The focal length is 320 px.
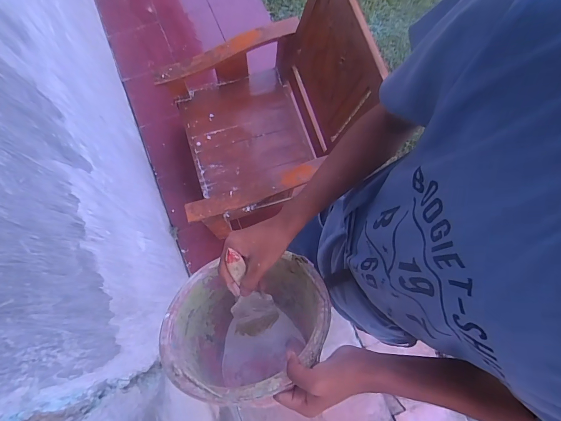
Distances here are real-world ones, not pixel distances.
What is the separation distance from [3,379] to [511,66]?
62.7cm

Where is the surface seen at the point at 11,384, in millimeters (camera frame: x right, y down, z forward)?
(-352, 227, 425)

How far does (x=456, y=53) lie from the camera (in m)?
0.248

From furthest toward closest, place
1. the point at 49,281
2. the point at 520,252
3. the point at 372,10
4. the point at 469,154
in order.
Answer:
the point at 372,10, the point at 49,281, the point at 469,154, the point at 520,252

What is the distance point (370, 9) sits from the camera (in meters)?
2.232

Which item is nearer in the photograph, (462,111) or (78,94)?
(462,111)

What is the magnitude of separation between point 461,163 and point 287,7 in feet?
8.095

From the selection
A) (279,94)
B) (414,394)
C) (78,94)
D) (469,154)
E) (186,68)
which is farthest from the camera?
(279,94)

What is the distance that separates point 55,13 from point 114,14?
774mm

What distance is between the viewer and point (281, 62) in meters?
1.360

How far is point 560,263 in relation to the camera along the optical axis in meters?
0.199

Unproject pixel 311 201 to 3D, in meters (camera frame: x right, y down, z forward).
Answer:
(0.046, -0.014, 0.475)

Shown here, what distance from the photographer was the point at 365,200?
50.2 centimetres

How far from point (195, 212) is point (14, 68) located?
1.939 ft

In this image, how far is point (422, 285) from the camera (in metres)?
0.341

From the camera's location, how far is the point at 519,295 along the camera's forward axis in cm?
22.5

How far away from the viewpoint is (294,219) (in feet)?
1.540

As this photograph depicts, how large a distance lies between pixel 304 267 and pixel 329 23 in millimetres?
867

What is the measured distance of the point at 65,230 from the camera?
0.684 metres

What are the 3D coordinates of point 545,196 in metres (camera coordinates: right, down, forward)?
(0.168, -0.009, 0.205)

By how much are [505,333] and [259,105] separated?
1.331m

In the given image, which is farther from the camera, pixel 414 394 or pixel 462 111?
pixel 414 394

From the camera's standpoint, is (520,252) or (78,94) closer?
(520,252)
